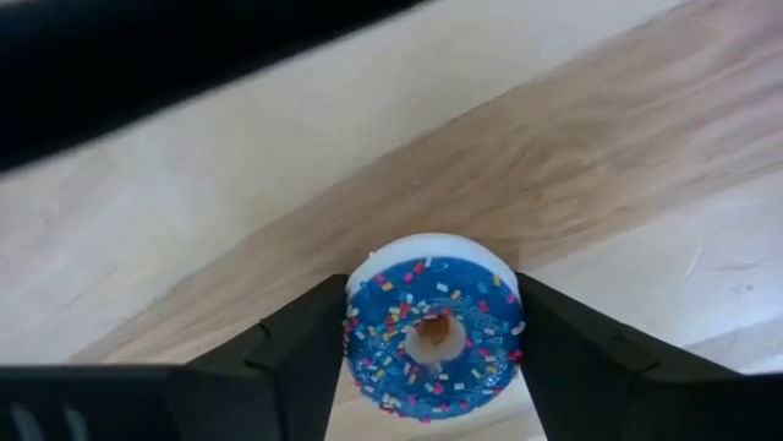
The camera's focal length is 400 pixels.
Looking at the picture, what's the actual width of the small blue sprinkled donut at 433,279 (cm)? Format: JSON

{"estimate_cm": 4.3}

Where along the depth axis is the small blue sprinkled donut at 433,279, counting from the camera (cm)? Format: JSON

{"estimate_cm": 8.9}

